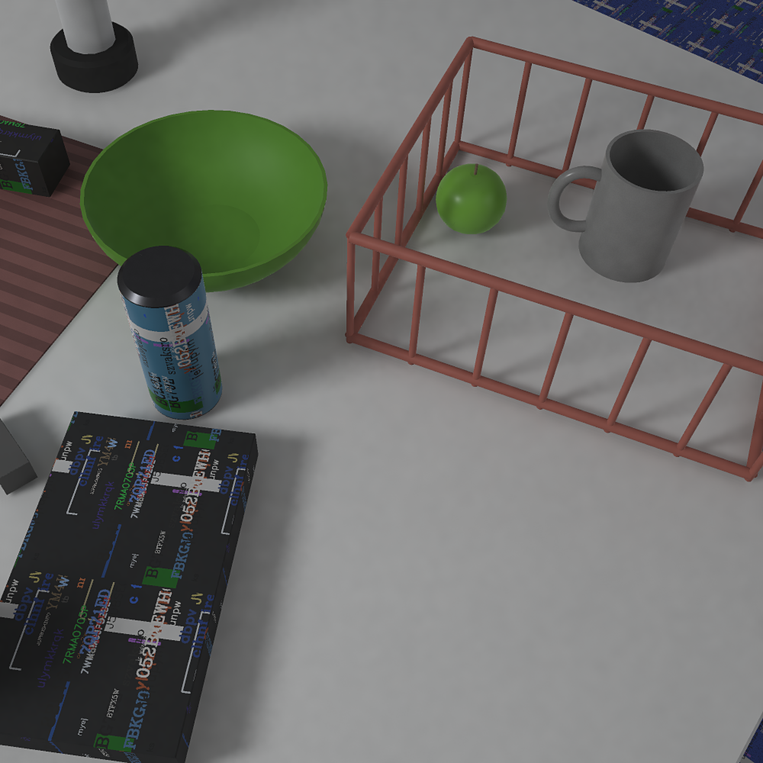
Input: How far from the camera would you say the can is?
Output: Approximately 57.7 cm
Input: Is the mug more than 20 cm in width? Reply YES or NO.
Output: NO
Input: How far back from the lens is the mug?
Output: Approximately 70.4 cm
Input: distance camera the bowl
Output: Approximately 79.5 cm
